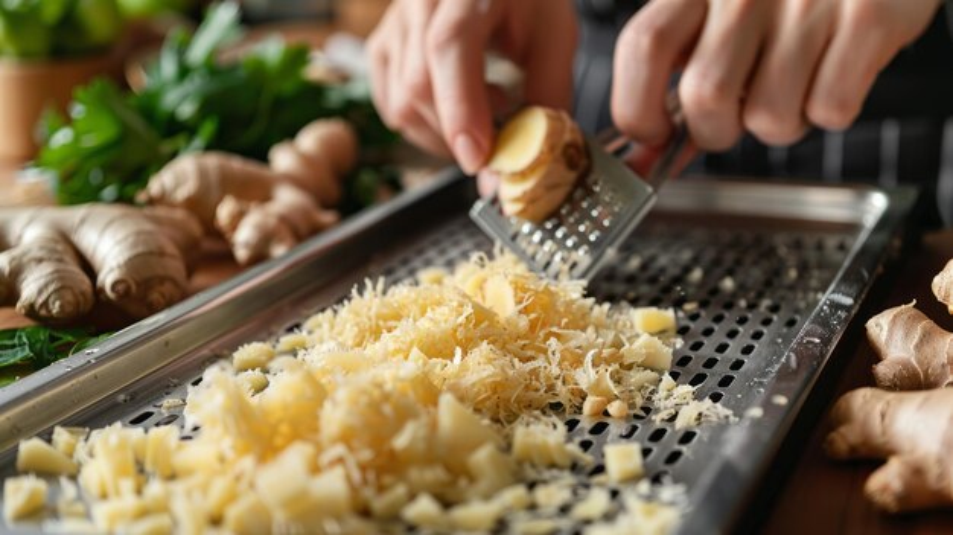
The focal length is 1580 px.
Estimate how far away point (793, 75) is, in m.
0.665
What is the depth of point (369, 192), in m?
0.839
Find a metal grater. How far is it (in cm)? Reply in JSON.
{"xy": [588, 209], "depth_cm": 67.0}
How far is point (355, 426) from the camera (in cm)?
50.9
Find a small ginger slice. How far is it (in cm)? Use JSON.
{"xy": [538, 162], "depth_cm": 66.5}
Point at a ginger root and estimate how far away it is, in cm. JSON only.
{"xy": [262, 189], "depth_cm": 78.6}
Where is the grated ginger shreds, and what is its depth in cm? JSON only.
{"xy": [498, 339], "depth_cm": 59.0}
